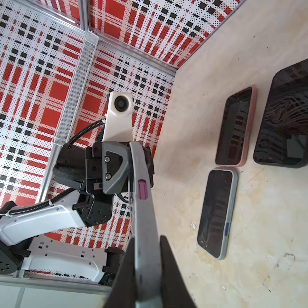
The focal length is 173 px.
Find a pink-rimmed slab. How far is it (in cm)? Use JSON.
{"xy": [236, 125], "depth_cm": 34.1}
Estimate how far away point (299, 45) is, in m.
0.273
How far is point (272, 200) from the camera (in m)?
0.247
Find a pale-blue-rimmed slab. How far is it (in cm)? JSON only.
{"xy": [217, 213], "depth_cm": 32.6}
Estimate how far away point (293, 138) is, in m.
0.233
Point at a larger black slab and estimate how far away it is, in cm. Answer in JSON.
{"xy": [290, 111], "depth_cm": 24.6}
